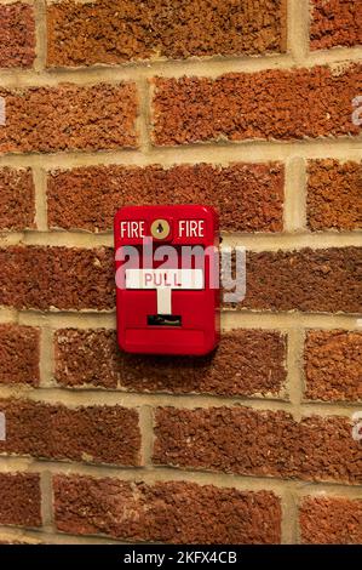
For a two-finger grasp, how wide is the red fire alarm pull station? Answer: 8.3 cm.
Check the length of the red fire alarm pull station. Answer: 12.0 cm.
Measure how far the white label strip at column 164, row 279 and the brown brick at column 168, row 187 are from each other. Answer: 8.3 cm.
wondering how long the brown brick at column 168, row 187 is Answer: 19.6 cm.
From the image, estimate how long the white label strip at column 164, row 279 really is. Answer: 6.2 cm.
